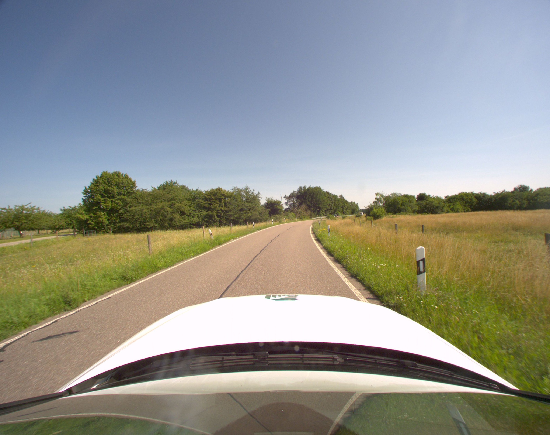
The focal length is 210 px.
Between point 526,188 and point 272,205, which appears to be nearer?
point 272,205

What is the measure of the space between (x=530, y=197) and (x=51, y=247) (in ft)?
413

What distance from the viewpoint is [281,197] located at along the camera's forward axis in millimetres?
60498

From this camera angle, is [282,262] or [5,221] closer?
[282,262]

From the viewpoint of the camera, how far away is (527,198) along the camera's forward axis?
73.4 m

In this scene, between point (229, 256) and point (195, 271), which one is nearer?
point (195, 271)

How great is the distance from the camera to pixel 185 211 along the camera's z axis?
44.8 m

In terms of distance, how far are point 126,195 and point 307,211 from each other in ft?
175

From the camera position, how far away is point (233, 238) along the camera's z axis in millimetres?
15041

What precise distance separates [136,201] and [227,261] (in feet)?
138

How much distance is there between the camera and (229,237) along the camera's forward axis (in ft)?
48.4

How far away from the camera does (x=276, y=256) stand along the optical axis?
7.92 metres

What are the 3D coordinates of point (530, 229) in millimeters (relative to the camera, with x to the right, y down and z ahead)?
(20161, 1074, 16503)

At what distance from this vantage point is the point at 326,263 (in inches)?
268

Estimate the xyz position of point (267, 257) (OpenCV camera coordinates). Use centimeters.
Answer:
(-42, 154, 776)

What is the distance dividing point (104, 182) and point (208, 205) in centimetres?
1908

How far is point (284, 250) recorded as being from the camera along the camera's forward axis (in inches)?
364

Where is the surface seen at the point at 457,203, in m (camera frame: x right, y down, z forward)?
(67.99, -4.81, 78.50)

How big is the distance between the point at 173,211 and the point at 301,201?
46360mm

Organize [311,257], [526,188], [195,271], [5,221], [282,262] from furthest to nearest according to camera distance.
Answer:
[526,188], [5,221], [311,257], [282,262], [195,271]

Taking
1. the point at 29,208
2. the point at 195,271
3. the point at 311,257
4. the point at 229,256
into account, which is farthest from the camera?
the point at 29,208

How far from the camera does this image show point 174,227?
45154 mm

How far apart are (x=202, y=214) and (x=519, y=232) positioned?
47.0 meters
